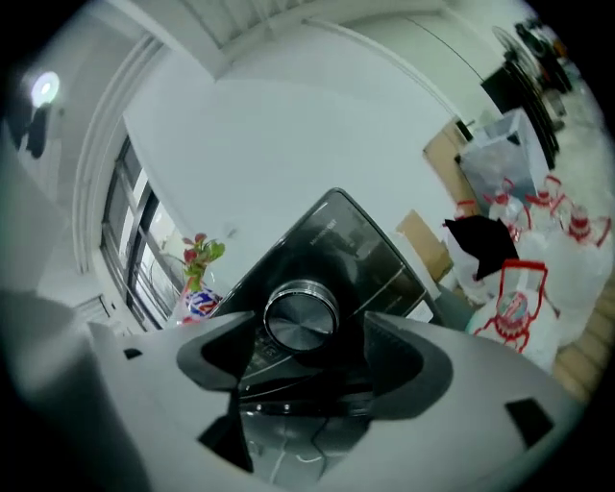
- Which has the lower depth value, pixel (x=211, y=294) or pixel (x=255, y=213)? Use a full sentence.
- Of pixel (x=211, y=294) and pixel (x=255, y=213), the one in front from the camera's view is pixel (x=211, y=294).
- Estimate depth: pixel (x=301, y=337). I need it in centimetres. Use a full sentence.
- From the viewpoint of this photo, pixel (x=301, y=337) is 11.1 cm away.
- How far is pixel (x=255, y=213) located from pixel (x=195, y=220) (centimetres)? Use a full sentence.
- Measured point to point, pixel (x=255, y=213) and pixel (x=195, y=220) are 54.0 cm apart.
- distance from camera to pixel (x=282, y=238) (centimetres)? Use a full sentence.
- Pixel (x=282, y=238) lies at roughly 12.7 cm from the camera.
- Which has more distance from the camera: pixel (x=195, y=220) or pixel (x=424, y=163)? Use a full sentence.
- Comparing how far pixel (x=424, y=163) and pixel (x=195, y=220) are from the camera, the farther is pixel (x=195, y=220).
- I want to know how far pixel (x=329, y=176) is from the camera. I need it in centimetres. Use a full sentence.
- Pixel (x=329, y=176) has a depth from the camera of 83.9 cm.
